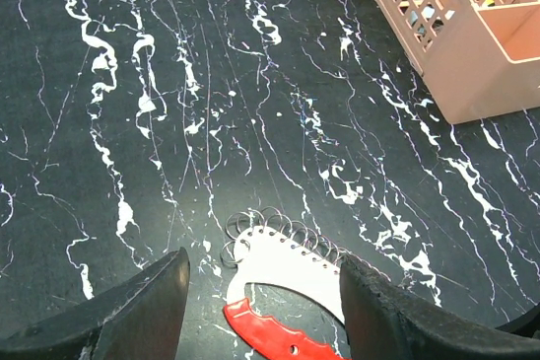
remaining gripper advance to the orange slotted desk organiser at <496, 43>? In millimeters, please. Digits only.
242
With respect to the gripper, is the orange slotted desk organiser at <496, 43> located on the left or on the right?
right
